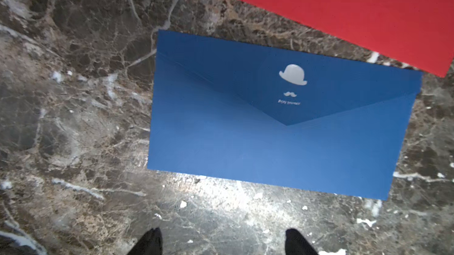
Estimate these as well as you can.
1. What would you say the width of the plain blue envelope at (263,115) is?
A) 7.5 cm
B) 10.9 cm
B)
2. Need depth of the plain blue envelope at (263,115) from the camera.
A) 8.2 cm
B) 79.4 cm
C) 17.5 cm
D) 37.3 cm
C)
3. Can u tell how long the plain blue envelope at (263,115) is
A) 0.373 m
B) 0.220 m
B)
